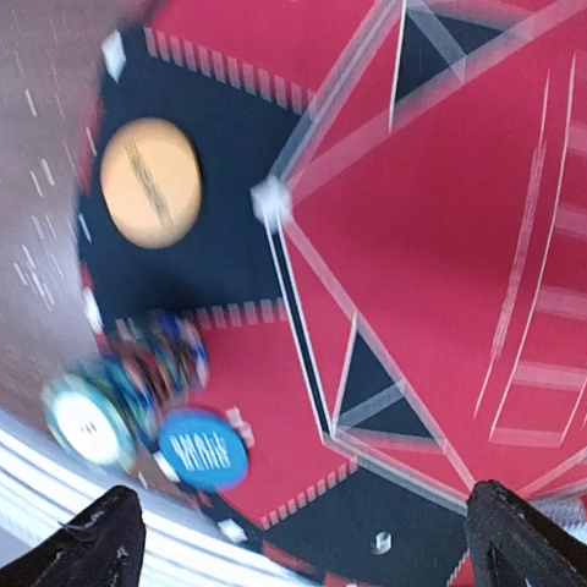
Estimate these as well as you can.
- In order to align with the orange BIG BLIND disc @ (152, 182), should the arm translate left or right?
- Left
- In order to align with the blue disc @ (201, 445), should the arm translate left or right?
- Left
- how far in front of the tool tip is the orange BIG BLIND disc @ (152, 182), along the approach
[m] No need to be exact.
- 0.11 m
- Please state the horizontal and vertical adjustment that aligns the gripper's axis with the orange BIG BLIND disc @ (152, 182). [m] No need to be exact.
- Left 0.07 m, then up 0.06 m
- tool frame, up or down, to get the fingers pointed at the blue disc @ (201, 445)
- Down
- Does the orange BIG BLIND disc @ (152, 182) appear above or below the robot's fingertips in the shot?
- Above
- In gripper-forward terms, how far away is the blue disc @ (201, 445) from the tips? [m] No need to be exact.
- 0.09 m
